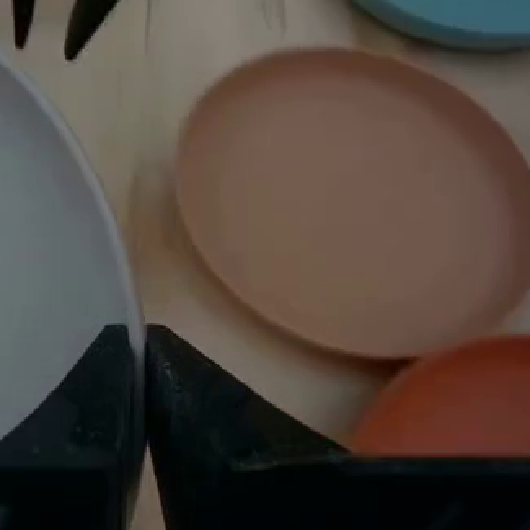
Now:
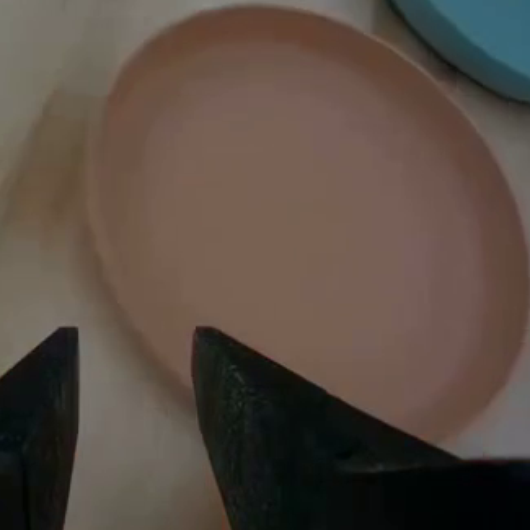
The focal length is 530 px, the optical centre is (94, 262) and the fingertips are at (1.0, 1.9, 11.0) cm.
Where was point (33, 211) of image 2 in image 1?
[152, 249]
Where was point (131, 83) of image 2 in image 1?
[188, 142]
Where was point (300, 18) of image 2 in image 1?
[296, 54]
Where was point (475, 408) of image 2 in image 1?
[509, 307]
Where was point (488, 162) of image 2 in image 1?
[483, 118]
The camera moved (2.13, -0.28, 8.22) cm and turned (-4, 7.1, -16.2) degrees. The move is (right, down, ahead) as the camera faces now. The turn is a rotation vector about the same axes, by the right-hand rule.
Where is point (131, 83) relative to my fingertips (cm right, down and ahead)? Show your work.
In image 1: (188, 142)
Lens distortion: small
Without the rotation = (188, 142) rotated by (4, -7.1, 16.2) degrees = (158, 127)
Disparity in y = 127 - 83 = 44 px
Pixels from centre = 127 - 262 = -135 px
Depth = (focal length × move down - pixels from centre × move ahead) / disparity = (530 × (-0.28) - (-135) × 8.22) / 44 = (-148.4 - (-1109.7)) / 44 = 961.3 / 44 = 21.8 cm
Right of the camera = (x - centre x) × depth / focal length = (131 - 94) × 21.8 / 530 = 1.5 cm
Down from the camera = (y - centre y) × depth / focal length = (83 - 262) × 21.8 / 530 = -7.4 cm
From the fingertips = (right, down, depth) - fingertips = (1.5, -7.4, 21.8) - (1.0, 1.9, 11.0) = (0.5, -9.3, 10.8) cm
Between the fingers? no
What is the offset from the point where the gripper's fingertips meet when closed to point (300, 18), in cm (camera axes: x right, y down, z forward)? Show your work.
In image 1: (296, 54)
Lens distortion: small
Without the rotation = (296, 54) rotated by (4, -7.1, 16.2) degrees = (282, 76)
Disparity in y = 76 - 18 = 58 px
Pixels from centre = 76 - 262 = -186 px
Depth = (focal length × move down - pixels from centre × move ahead) / disparity = (530 × (-0.28) - (-186) × 8.22) / 58 = (-148.4 - (-1528.92)) / 58 = 1380.52 / 58 = 23.8 cm
Right of the camera ≈ 9.3 cm
Down from the camera ≈ -11.1 cm
From the fingertips = (right, down, depth) - fingertips = (9.3, -11.1, 23.8) - (1.0, 1.9, 11.0) = (8.3, -13.0, 12.8) cm
Between the fingers? no
